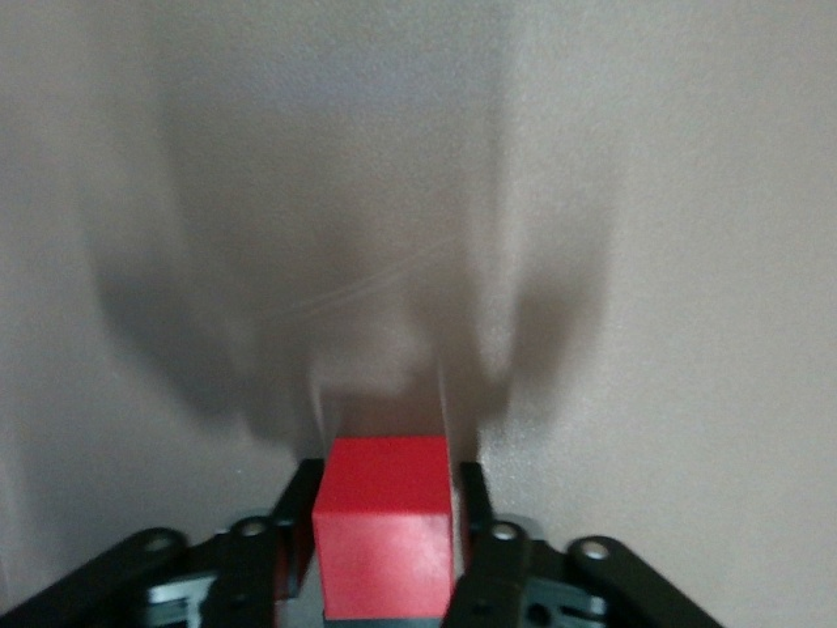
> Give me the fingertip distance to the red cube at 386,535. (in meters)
0.044 m
